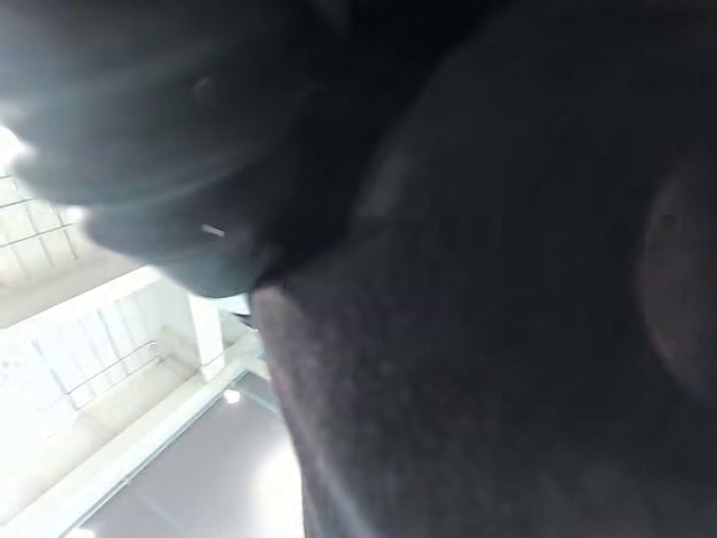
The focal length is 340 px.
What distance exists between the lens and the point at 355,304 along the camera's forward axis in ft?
0.21

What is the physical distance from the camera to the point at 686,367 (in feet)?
0.19

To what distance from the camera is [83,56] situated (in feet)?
0.15

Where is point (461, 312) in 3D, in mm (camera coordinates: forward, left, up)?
(70, -23, -6)

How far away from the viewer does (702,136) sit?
0.07 metres

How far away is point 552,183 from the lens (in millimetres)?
62

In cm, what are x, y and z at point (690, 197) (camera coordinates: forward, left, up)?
(6.4, -6.5, 1.6)

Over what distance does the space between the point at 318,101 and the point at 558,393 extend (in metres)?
0.07

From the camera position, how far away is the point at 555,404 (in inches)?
2.40

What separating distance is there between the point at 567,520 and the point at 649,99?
0.08m

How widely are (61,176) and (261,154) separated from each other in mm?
35

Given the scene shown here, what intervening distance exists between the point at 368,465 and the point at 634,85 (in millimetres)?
82

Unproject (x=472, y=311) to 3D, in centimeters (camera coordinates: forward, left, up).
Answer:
(7.0, -2.5, -0.6)

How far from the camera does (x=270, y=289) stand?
7.0 cm

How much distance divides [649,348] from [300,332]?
64 mm

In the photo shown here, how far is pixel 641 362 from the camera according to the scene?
0.06 metres

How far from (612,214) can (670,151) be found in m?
0.02

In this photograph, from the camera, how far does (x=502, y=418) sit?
5.4 cm
